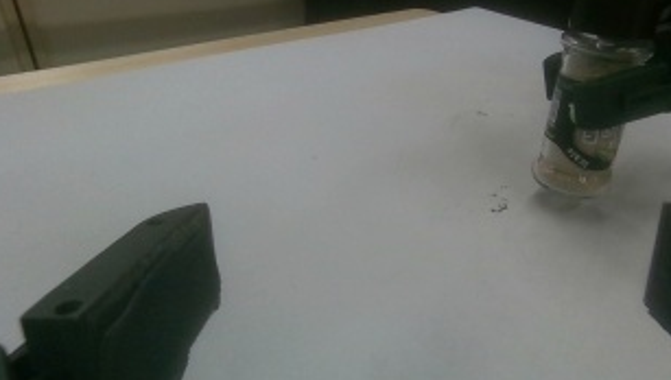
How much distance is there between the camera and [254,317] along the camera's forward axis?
191 mm

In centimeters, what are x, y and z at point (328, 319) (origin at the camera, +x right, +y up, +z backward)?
(-0.2, -5.2, -19.0)

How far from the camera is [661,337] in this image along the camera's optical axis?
18.3 centimetres

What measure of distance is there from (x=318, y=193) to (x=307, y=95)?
13.6cm

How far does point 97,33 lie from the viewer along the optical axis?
4.585ft

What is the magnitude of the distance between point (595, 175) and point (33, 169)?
301mm

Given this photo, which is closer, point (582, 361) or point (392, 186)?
point (582, 361)

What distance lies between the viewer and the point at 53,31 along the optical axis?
1.33m

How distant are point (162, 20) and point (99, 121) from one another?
1320 millimetres

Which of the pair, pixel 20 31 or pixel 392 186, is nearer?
pixel 392 186

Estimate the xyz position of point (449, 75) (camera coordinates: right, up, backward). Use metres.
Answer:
(0.106, 0.106, -0.429)

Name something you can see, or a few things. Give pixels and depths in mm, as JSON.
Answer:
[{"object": "jar", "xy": [578, 169], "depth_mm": 230}]

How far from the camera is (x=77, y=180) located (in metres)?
0.27

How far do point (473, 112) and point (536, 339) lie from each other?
22.1 centimetres

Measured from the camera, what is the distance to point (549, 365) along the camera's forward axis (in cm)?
17.2

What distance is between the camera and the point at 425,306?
0.20 m

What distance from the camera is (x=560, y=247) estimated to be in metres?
0.23

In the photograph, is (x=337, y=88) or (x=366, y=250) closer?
(x=366, y=250)
